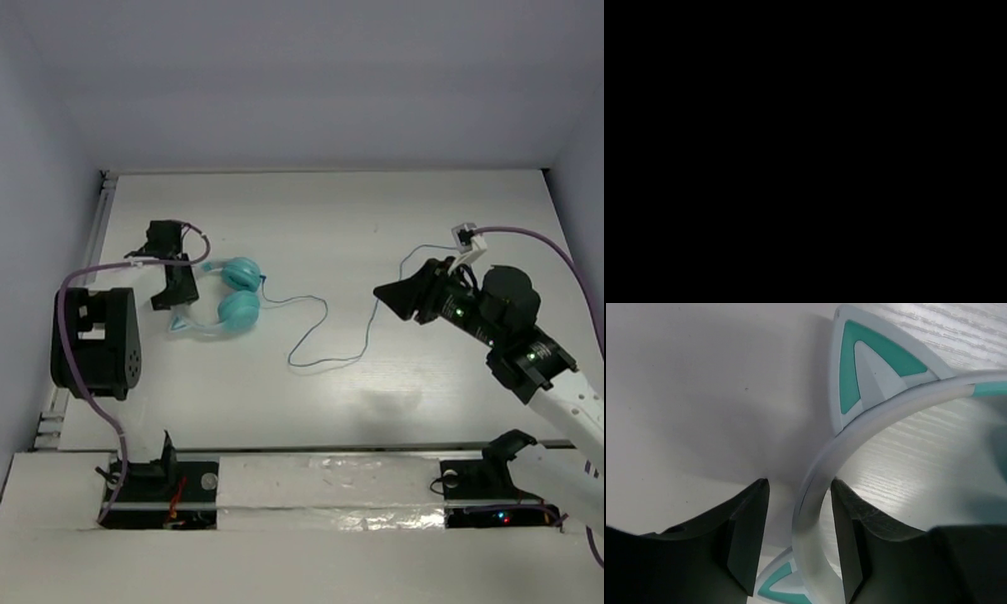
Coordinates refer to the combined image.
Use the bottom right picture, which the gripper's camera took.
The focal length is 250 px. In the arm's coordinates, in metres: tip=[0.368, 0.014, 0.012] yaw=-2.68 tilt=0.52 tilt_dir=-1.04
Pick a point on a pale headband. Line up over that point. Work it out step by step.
Pale headband: pixel (822, 461)
Spot straight below the gripper: (798, 483)
Error right in the picture: about 0.014 m
Error up in the picture: about 0.026 m
Picture right, in the arm's axes = (cos(yaw), sin(yaw)) = (cos(-2.68), sin(-2.68)) = (-0.895, -0.445)
Picture up, in the arm's axes = (-sin(yaw), cos(yaw)) = (0.445, -0.895)
Move = error right * picture right + error up * picture up = 0.014 * (-0.895, -0.445) + 0.026 * (0.445, -0.895) = (-0.001, -0.029) m
Goal = tip + move = (0.368, 0.014) + (-0.001, -0.029) = (0.367, -0.015) m
Length of the move = sqrt((-0.001)^2 + (-0.029)^2) = 0.029 m
Already lined up (within 0.02 m)? 0.029 >= 0.02, so no
